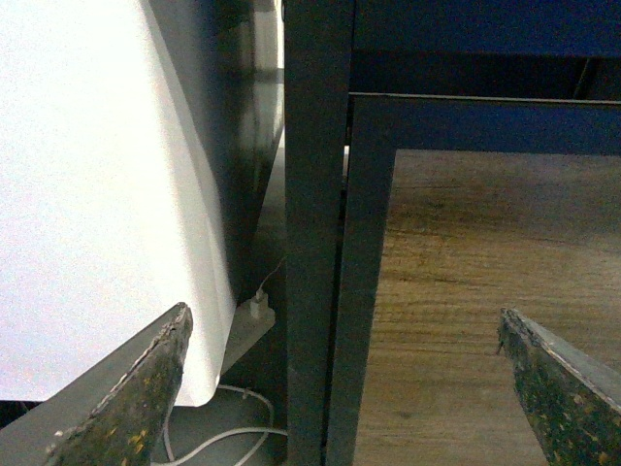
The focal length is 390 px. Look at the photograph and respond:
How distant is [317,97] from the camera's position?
0.735 feet

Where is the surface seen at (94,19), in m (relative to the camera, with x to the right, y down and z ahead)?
(-0.104, -0.105, 0.185)

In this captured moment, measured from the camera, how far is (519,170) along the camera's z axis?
25.8 cm

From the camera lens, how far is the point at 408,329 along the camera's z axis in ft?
1.123

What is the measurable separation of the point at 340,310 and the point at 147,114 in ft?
0.673

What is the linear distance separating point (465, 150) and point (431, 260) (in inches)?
3.54

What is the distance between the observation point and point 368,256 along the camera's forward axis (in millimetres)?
294

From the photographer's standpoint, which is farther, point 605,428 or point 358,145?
point 358,145

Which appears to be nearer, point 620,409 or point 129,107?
point 620,409

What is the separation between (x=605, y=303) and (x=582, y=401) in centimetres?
31.8

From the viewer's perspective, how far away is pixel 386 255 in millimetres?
298

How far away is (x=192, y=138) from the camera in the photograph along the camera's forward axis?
0.272 m

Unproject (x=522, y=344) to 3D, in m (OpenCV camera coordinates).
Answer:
(0.050, 0.025, 0.089)

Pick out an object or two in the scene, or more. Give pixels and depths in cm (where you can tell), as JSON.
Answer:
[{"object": "white panel", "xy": [97, 174], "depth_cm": 22.6}, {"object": "black shelf post", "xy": [314, 243]}, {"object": "white cable", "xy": [228, 433]}]

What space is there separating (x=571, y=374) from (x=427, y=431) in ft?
1.321

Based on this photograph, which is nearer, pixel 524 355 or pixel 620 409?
pixel 620 409

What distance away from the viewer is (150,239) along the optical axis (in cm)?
24.9

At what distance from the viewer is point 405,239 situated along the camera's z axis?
291 millimetres
